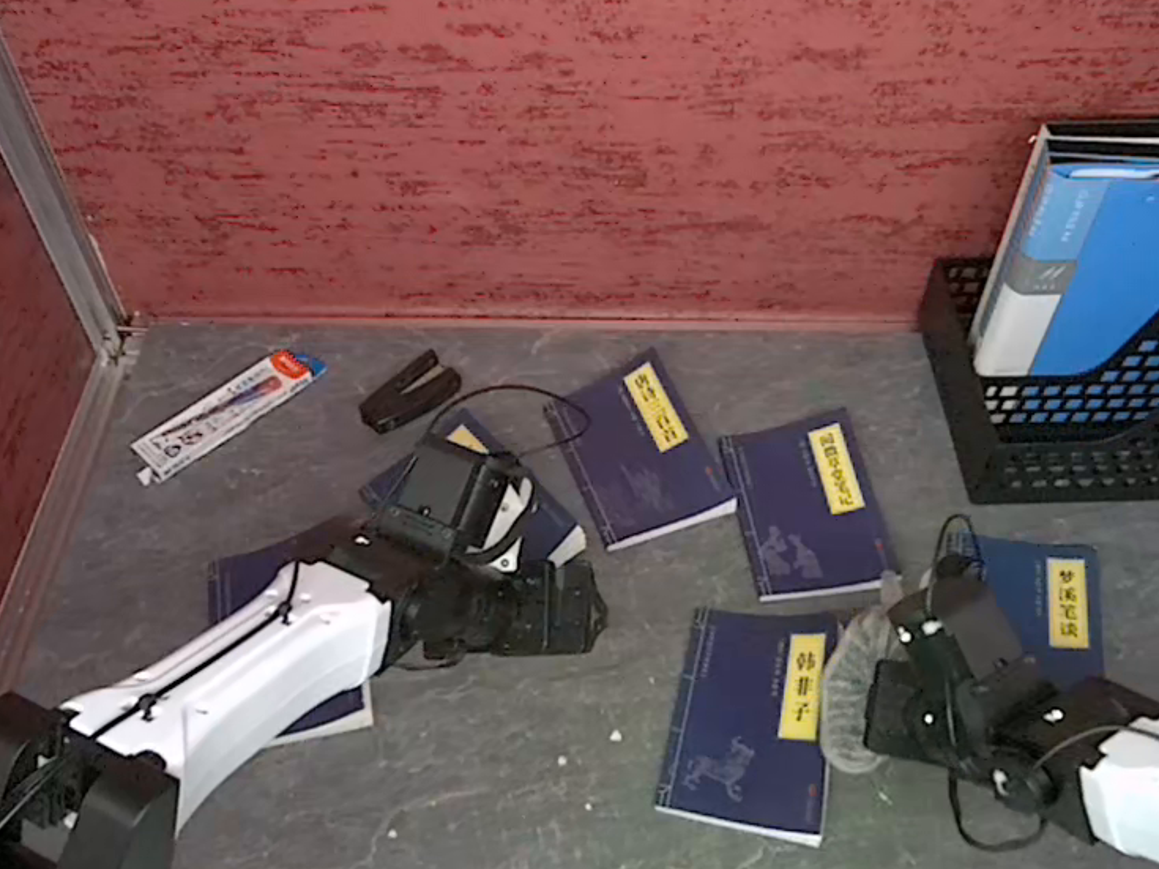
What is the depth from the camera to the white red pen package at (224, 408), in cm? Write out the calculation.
Opposite edges: (136, 465), (313, 352)
Physical size ≈ 20.6 cm
Size in pixels = √((313 - 136)² + (465 - 352)²) = 210 px
Focal length ≈ 1140 px
Distance from the camera = focal length · physical size / size in pixels = 1140 · 20.6 / 210 = 111.8 cm
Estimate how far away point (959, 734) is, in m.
0.684
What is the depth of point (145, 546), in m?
1.057
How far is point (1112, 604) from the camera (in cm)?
102.6
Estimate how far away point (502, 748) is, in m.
0.933
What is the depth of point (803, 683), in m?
0.945
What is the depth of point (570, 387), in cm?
117.3
